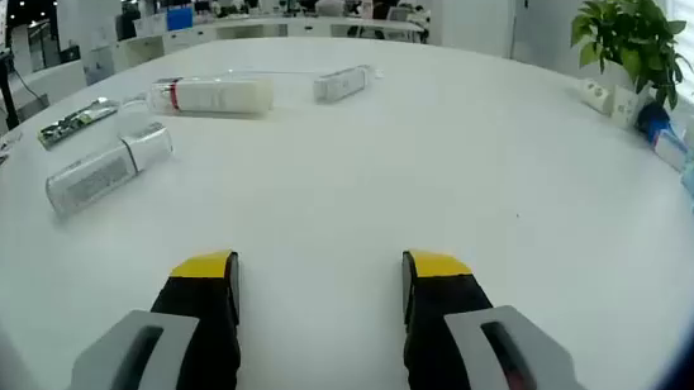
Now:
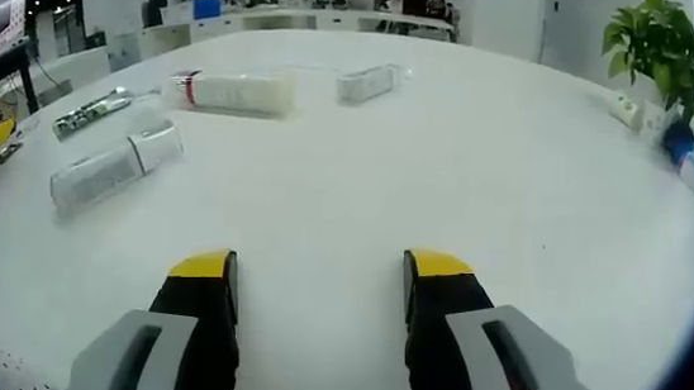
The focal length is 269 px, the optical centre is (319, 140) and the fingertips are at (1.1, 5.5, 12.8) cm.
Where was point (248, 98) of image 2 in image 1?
[231, 101]
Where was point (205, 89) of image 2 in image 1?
[189, 94]
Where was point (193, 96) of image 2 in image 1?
[177, 102]
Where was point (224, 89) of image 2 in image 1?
[208, 93]
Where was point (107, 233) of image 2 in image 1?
[103, 234]
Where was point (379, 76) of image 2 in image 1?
[352, 76]
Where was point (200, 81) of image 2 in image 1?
[184, 87]
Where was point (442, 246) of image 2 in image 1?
[438, 247]
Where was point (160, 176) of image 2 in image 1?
[152, 177]
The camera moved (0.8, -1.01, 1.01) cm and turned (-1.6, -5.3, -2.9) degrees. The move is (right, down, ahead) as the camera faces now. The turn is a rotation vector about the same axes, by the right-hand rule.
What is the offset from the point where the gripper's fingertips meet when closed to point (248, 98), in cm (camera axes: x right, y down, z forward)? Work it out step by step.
Match in image 1: (231, 101)
Lens distortion: too large to triangulate
Estimated depth ~ 27.8 cm
Right of the camera ~ -7.5 cm
Down from the camera ~ -4.5 cm
Offset = (right, down, depth) - fingertips = (-7.5, -4.5, 27.8) - (1.1, 5.5, 12.8) = (-8.6, -10.0, 15.0) cm
Between the fingers? no
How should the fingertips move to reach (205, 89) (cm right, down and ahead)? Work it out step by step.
Match in image 1: (189, 94)
Lens distortion: too large to triangulate
Estimated depth ~ 28.8 cm
Right of the camera ~ -13.2 cm
Down from the camera ~ -5.9 cm
Offset = (right, down, depth) - fingertips = (-13.2, -5.9, 28.8) - (1.1, 5.5, 12.8) = (-14.3, -11.4, 16.0) cm
Between the fingers? no
